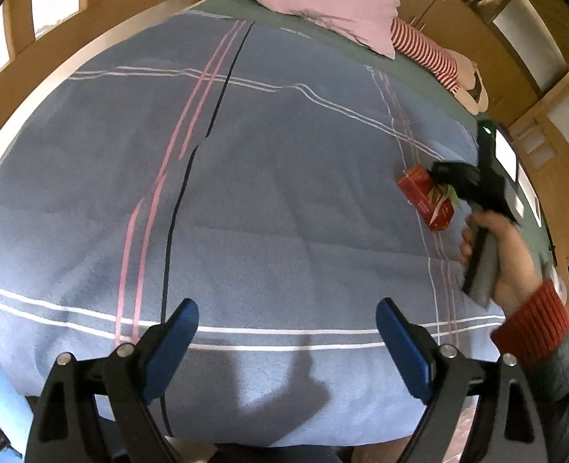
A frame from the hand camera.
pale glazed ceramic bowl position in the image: Pale glazed ceramic bowl not visible.
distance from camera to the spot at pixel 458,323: 10 inches.
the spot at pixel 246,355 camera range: 6 inches.
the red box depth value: 11 inches.
